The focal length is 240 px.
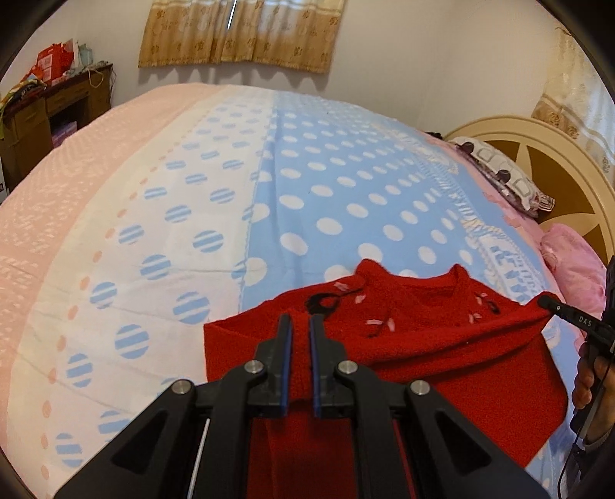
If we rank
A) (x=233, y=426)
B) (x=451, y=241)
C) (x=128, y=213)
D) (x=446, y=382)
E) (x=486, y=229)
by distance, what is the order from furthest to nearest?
(x=486, y=229), (x=451, y=241), (x=128, y=213), (x=446, y=382), (x=233, y=426)

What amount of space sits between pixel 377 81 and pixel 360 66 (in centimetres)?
19.4

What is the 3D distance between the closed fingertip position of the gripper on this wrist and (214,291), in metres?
0.090

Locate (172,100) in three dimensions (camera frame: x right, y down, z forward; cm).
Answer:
(-40.3, -50.9, 52.6)

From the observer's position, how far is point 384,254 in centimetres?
26.1

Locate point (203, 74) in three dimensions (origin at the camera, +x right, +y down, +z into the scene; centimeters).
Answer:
(-75.9, -145.7, 127.1)

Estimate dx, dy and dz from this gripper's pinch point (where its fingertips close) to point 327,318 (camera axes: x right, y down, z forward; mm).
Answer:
(21, 10, 52)

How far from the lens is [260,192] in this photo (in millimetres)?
276

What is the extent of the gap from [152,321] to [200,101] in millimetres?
663

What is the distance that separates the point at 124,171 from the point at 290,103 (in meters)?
0.590

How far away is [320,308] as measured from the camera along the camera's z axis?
0.183 meters

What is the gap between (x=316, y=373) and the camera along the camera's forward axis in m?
0.073

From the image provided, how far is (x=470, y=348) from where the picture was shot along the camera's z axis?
148mm

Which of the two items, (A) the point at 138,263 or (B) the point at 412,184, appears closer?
(A) the point at 138,263

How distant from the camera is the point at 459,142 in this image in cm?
92.6

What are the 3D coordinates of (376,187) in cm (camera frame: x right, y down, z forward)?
(12.7, -12.5, 36.5)

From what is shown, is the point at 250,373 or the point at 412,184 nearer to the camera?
the point at 250,373

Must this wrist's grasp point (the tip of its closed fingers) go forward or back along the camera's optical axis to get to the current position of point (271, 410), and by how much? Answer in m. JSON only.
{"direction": "back", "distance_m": 0.069}

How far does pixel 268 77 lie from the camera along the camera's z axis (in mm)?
1387

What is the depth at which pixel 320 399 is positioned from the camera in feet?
0.205

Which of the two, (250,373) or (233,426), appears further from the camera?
(250,373)

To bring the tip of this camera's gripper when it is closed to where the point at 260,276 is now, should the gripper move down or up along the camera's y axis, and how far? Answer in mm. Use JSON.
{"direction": "up", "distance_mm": 23}

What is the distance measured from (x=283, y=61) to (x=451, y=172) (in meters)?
1.489

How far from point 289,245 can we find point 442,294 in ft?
0.591

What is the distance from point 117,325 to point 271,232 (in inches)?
6.71

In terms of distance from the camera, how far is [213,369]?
133 millimetres

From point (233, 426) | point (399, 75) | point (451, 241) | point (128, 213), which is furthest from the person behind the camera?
point (399, 75)
